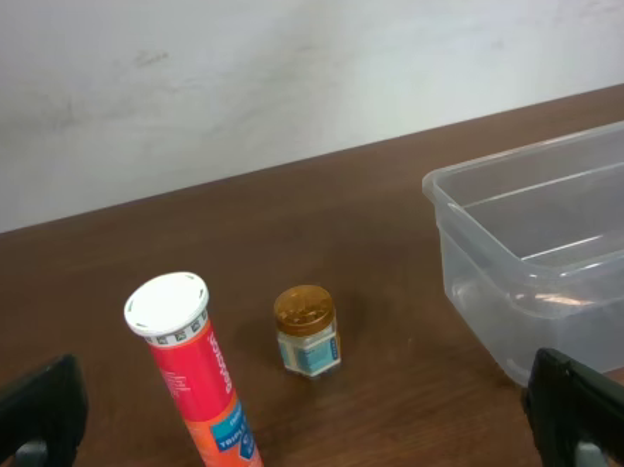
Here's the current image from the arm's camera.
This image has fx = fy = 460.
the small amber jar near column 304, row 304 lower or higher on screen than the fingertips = higher
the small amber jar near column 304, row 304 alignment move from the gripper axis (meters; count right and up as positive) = (-0.004, -0.109)
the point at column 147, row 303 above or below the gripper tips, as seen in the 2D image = above
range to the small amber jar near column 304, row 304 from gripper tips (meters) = 0.201
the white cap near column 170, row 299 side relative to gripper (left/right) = left
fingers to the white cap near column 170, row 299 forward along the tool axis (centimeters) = 7.4
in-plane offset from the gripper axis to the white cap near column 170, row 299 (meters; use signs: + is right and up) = (-0.054, -0.036)
